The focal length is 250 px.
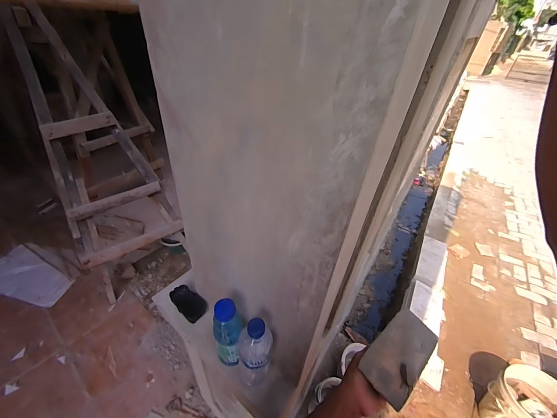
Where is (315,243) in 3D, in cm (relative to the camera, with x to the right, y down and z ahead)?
(4.7, 4.4, 31.7)

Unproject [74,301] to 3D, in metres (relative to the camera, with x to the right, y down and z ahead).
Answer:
(-1.113, 0.504, 1.365)

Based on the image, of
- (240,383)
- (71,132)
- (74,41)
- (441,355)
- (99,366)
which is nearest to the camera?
(240,383)

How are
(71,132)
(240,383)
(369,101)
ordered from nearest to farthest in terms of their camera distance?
(369,101) < (240,383) < (71,132)

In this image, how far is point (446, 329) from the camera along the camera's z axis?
1.663 m

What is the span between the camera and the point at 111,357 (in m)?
1.216

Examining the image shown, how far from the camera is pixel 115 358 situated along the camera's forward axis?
1214mm

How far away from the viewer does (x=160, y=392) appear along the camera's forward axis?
1131 millimetres

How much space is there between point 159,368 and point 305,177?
135.5cm

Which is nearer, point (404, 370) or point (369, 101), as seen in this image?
point (369, 101)

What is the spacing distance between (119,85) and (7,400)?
172.1cm

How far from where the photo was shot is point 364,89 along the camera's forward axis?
0.667 ft

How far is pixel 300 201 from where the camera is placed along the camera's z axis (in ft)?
0.998

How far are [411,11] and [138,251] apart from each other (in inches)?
68.11

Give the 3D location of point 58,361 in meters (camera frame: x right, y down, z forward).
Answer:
(-1.024, 0.711, 1.163)

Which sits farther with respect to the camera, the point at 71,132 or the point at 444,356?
the point at 444,356

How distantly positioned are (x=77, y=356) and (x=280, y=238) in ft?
4.690

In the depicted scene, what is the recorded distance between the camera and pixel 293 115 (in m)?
0.259

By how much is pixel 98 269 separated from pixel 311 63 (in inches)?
60.47

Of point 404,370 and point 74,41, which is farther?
point 74,41

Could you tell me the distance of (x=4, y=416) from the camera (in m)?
0.997

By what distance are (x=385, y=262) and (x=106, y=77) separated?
2.618m

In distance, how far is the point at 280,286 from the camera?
41.6 cm
